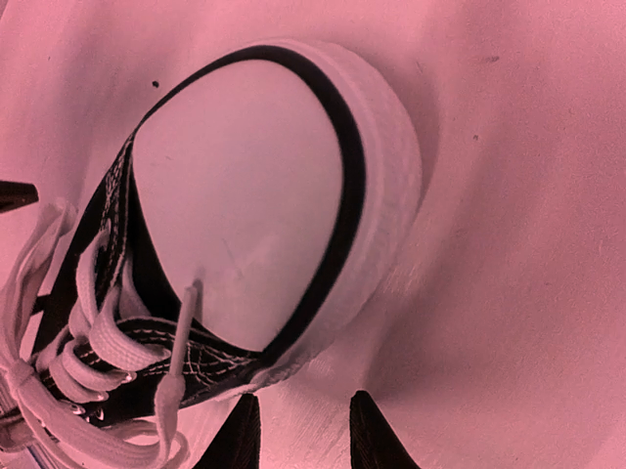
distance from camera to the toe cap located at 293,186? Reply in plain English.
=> I'd say 6.5cm.
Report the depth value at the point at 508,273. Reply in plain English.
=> Approximately 7.8cm.
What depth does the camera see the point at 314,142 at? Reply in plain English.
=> About 6.4cm from the camera.
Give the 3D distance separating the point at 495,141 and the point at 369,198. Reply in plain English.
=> The distance is about 4.4cm.
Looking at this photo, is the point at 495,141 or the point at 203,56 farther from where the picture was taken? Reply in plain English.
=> The point at 203,56.
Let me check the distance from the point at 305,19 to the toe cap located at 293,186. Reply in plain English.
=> They're about 7.1cm apart.
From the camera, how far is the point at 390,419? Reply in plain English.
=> It's 9.3cm away.
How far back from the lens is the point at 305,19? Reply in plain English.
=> Approximately 9.7cm.
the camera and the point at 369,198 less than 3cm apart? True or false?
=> False.
